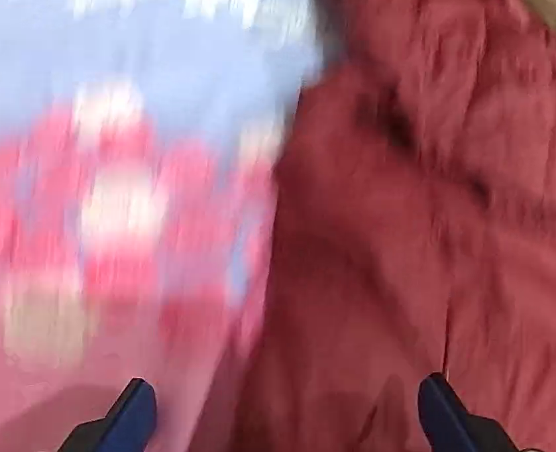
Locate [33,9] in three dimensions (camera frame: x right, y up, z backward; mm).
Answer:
(-183, 170, -237)

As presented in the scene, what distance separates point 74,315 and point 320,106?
0.180 meters

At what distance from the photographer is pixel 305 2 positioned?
0.968 ft

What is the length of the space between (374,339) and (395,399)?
28mm

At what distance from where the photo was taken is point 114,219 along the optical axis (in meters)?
0.181

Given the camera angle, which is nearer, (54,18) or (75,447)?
(75,447)

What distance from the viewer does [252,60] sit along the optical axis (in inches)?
9.99

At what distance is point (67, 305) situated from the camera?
0.502 feet

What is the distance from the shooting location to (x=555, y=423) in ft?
0.493

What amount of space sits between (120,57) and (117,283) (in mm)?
150

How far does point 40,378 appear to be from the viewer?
13.1 centimetres

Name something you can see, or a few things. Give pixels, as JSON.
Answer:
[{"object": "dark red garment", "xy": [472, 250]}]

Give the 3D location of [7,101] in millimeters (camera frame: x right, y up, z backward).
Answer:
(-163, 81, -200)

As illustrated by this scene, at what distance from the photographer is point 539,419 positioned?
15.1 centimetres

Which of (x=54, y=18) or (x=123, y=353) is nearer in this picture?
(x=123, y=353)

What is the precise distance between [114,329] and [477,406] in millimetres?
160

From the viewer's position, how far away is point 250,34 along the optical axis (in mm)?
265

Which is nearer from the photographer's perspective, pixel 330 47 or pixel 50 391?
pixel 50 391
